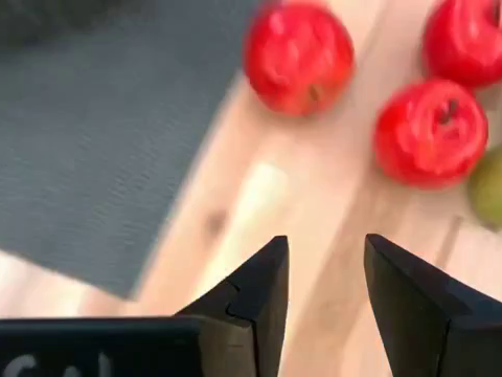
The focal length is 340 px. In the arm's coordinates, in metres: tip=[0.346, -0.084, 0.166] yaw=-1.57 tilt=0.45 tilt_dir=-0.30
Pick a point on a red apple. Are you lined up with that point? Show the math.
Red apple: at (481, 30)
Going straight down, the gripper lands at: (278, 232)
Gap right in the image: about 0.136 m
Gap up in the image: about 0.141 m
Image right, in the arm's axes = (cos(yaw), sin(yaw)) = (cos(-1.57), sin(-1.57)) = (0.001, -1.000)
Image up, in the arm's axes = (-sin(yaw), cos(yaw)) = (1.000, 0.001)
Move = gap right * image right + gap up * image up = 0.136 * (0.001, -1.000) + 0.141 * (1.000, 0.001) = (0.141, -0.136) m
Target = tip + move = (0.346, -0.084) + (0.141, -0.136) = (0.487, -0.220) m
Distance to move = sqrt(0.141^2 + (-0.136)^2) = 0.196 m
Lined up (within 0.02 m)? 0.196 >= 0.02, so no
